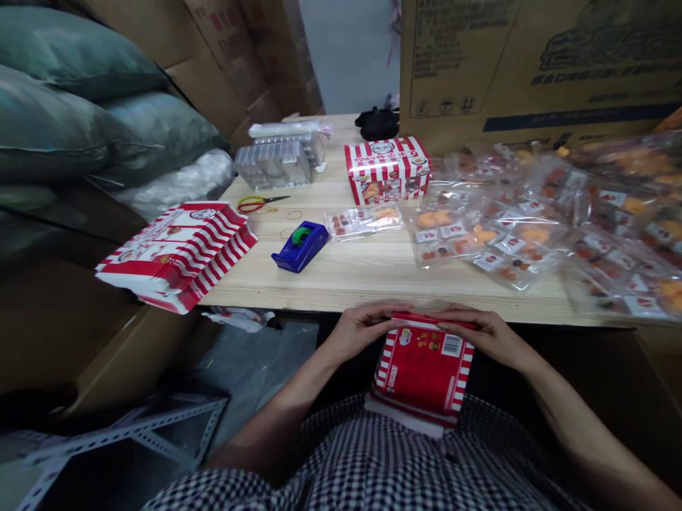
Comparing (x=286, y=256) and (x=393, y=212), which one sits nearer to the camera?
(x=286, y=256)

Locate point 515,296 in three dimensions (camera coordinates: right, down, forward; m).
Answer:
(0.343, 0.106, 0.400)

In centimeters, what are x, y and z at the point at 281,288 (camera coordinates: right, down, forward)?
(-13.0, 10.0, 52.2)

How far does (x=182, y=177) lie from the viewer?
2.867ft

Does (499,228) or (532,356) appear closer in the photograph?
(532,356)

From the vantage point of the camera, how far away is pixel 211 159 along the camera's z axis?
0.980 m

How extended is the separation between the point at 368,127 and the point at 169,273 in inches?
34.04

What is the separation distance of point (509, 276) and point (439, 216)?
23.2 cm

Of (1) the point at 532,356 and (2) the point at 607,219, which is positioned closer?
(1) the point at 532,356

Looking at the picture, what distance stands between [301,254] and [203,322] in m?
0.896

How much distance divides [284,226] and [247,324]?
1.617 ft

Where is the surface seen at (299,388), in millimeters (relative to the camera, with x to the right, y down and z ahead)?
(-53, 236, 308)

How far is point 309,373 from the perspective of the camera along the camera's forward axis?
31.3cm

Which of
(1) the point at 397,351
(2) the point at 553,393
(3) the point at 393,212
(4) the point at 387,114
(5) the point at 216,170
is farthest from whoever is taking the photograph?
(5) the point at 216,170

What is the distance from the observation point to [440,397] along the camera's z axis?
323 millimetres

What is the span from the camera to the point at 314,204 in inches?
26.87

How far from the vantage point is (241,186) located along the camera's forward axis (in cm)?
77.9

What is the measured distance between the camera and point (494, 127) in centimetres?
55.9

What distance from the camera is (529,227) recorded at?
1.439 feet

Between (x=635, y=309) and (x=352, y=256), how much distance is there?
0.536 m

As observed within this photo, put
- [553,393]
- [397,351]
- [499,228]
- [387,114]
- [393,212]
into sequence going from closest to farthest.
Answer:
[553,393]
[397,351]
[499,228]
[393,212]
[387,114]

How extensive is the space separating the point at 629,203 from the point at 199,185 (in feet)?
4.172

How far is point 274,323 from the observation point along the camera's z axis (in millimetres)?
1114
